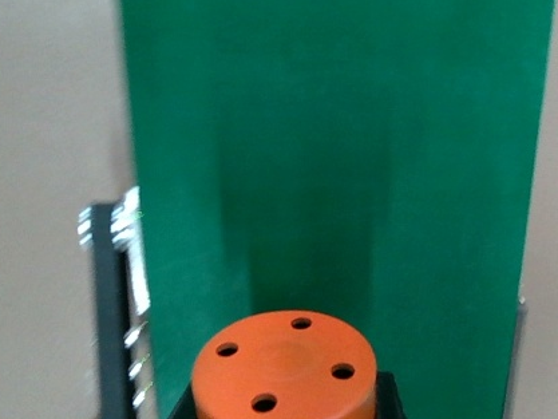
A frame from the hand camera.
range to the spot at (x=38, y=154) = 10 inches
the spot at (x=88, y=237) depth from viewpoint = 9 inches
estimated depth of the spot at (x=426, y=343) = 8 inches
the spot at (x=285, y=410) range from camera = 5 inches
